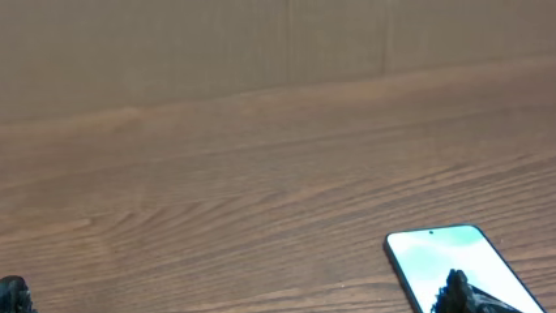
- Pixel (123, 215): less than 1 meter from camera?
- yes
- Pixel (227, 121): less than 0.2 meters from camera?
- no
- Pixel (487, 120): less than 0.21 meters from camera?
- no
